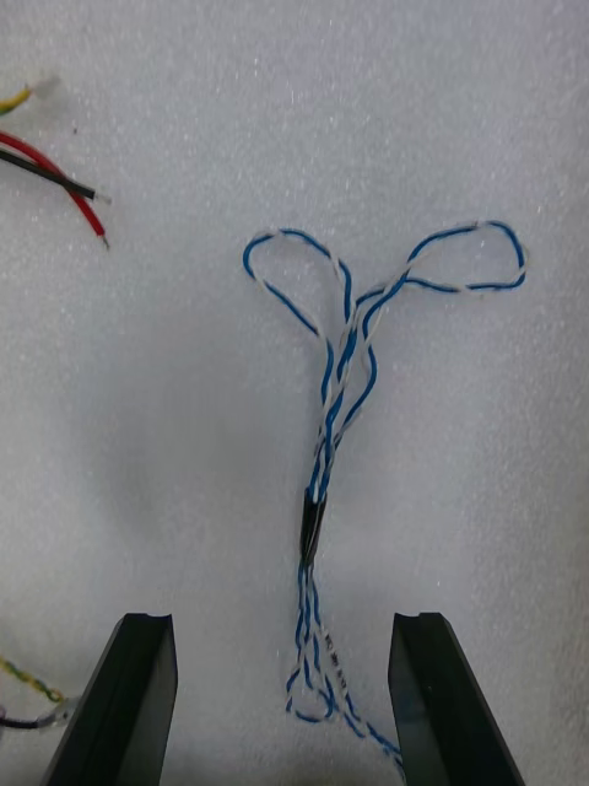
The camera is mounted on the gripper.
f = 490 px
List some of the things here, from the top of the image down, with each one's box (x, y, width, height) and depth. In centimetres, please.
- red wire: [0, 131, 106, 107]; 9.2 cm
- black wire: [0, 149, 96, 51]; 9.0 cm
- blue white twisted wire: [243, 220, 283, 551]; 13.7 cm
- yellow green wire: [0, 655, 65, 49]; 13.8 cm

